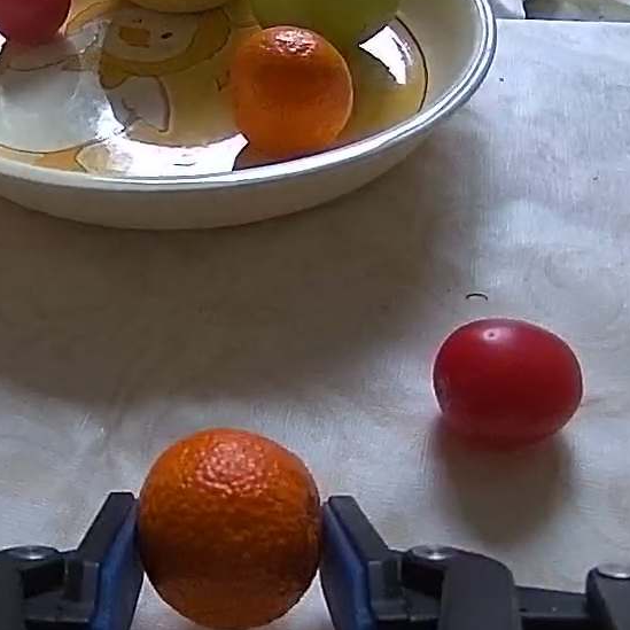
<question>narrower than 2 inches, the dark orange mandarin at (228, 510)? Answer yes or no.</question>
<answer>yes</answer>
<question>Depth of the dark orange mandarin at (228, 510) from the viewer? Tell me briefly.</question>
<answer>Its depth is about 4.8 inches.</answer>
